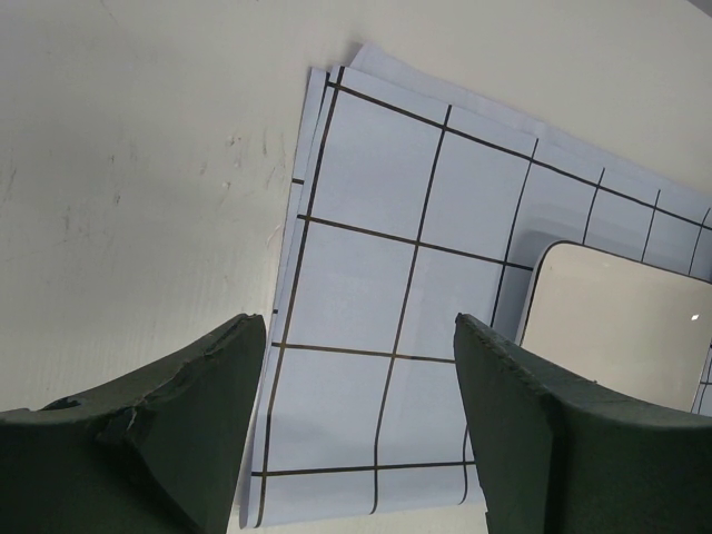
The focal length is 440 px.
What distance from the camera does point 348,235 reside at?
0.287 meters

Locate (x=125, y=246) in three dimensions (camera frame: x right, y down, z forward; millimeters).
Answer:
(-126, -14, 236)

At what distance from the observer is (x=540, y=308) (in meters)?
0.351

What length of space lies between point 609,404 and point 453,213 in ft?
0.832

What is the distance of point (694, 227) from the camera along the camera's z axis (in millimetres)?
439

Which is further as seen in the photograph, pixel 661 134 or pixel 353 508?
pixel 661 134

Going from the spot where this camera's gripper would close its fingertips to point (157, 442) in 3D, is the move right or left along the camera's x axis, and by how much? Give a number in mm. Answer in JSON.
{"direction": "left", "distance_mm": 34}

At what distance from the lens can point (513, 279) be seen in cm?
34.9

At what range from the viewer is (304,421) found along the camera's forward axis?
29.0 centimetres

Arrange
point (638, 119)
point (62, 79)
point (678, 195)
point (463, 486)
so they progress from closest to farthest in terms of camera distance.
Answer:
point (62, 79)
point (463, 486)
point (638, 119)
point (678, 195)

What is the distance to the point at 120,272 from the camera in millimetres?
236

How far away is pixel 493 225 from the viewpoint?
0.334 metres

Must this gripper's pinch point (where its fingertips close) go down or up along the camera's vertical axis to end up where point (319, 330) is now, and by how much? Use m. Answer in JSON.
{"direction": "down", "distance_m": 0.021}

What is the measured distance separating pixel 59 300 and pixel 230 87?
148 millimetres

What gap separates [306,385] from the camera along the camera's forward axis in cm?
28.9

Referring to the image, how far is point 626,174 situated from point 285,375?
1.123 feet

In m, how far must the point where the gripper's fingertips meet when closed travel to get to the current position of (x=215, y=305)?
0.139

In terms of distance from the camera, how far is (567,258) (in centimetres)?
34.4

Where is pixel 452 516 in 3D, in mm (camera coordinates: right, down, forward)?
(80, 204, 360)

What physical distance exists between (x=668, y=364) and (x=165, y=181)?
48.8 cm

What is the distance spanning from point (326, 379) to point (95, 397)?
0.740ft

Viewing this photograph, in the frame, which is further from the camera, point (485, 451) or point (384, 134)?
point (384, 134)

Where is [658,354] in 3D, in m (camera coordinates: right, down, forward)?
(0.301, 0.083, 0.431)

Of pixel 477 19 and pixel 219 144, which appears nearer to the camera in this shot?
pixel 219 144

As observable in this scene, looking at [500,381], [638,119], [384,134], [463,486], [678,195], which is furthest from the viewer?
[678,195]

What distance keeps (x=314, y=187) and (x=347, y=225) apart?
3.3 centimetres

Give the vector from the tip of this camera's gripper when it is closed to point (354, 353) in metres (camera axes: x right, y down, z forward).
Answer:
(-0.002, 0.038, 0.151)
